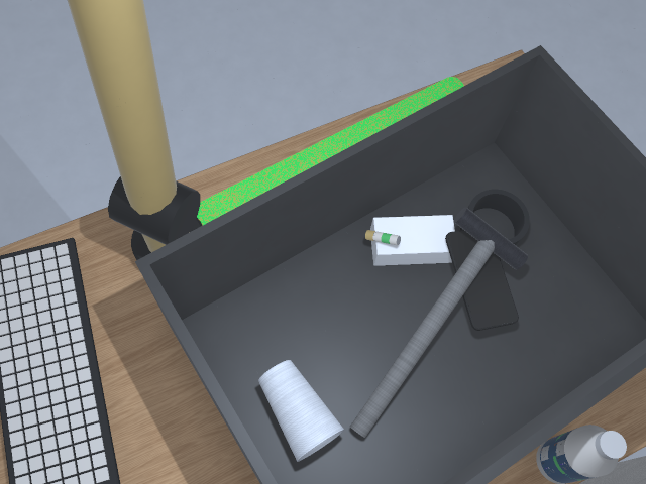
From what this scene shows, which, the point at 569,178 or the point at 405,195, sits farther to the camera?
the point at 405,195

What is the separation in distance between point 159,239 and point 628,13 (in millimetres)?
1976

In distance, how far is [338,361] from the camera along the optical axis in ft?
3.103

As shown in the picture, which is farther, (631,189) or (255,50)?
(255,50)

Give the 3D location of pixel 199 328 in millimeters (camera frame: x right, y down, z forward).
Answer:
(-174, 121, 955)

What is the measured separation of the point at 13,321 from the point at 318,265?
43.0 cm

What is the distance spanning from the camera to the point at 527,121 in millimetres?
1002

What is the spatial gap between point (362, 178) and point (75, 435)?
502 millimetres

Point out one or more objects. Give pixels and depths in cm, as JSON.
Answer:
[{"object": "bottle", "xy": [580, 454], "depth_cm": 78.8}, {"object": "phone", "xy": [485, 287], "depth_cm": 94.2}, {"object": "battery", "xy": [383, 237], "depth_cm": 95.7}, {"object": "box", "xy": [414, 240], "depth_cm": 97.9}]

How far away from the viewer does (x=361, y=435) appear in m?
0.885

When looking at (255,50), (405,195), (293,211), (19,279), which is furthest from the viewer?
(255,50)

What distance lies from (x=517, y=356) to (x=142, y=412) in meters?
0.523

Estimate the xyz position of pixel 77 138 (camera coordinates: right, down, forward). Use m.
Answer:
(-0.701, -0.295, 1.935)

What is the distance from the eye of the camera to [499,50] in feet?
7.021

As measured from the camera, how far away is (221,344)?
3.108 feet

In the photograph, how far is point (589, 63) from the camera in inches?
84.18

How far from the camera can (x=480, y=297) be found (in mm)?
936

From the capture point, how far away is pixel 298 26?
7.019 feet
